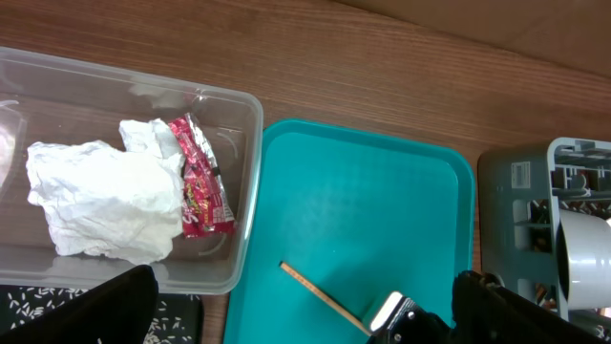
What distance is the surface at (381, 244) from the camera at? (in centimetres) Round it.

~40 cm

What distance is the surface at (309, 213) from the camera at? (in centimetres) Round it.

~39 cm

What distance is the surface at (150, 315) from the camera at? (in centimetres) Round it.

~9 cm

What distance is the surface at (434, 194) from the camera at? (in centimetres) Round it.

~43 cm

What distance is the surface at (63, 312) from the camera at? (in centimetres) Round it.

~6 cm

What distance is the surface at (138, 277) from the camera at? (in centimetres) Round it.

~9 cm

